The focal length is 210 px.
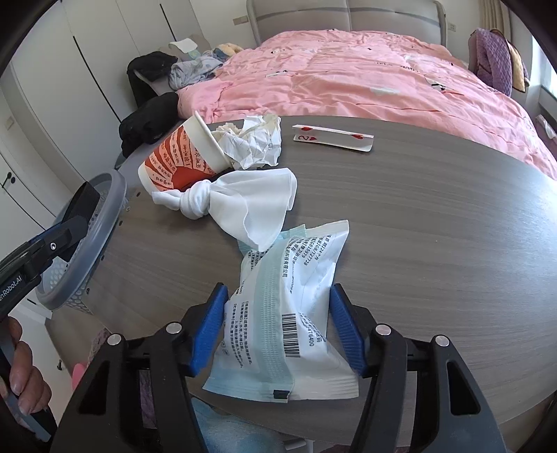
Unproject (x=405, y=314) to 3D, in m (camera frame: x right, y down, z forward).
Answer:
(0.079, 0.051, 0.110)

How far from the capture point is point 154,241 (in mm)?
186

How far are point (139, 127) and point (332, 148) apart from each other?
2.351ft

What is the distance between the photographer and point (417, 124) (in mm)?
334

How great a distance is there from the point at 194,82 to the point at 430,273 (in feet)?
5.403

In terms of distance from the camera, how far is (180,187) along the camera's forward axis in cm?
18.2

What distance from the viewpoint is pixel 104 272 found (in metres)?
0.182

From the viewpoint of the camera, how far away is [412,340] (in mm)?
69

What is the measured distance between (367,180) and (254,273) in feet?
0.417

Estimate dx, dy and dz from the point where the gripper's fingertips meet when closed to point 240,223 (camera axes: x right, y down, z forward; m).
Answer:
(-0.029, -0.043, 0.024)

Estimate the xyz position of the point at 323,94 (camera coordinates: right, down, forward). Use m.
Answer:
(0.119, -0.366, 0.472)

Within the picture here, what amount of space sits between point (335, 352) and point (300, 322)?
2.2 cm

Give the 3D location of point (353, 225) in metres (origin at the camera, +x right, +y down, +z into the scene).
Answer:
(0.055, -0.006, 0.151)

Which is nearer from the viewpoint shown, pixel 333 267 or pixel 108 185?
pixel 333 267

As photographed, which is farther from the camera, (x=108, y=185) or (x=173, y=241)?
(x=108, y=185)

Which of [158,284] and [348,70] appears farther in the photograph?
[348,70]

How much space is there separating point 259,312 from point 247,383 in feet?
0.121

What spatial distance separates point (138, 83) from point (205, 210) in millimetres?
1652

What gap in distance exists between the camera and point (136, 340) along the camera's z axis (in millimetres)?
66

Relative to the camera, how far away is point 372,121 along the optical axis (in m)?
0.218

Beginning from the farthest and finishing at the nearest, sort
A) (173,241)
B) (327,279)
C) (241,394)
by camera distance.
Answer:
(173,241)
(327,279)
(241,394)

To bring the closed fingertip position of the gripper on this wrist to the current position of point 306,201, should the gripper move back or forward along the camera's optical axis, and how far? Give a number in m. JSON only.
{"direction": "forward", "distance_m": 0.043}

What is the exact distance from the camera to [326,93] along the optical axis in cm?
46.8

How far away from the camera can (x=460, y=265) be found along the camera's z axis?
114 mm

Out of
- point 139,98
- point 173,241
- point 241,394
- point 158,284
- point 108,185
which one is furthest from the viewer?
point 139,98

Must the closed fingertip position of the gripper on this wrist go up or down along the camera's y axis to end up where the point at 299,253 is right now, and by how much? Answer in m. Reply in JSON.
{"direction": "up", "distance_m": 0.026}

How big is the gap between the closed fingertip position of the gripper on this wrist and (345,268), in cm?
4.5
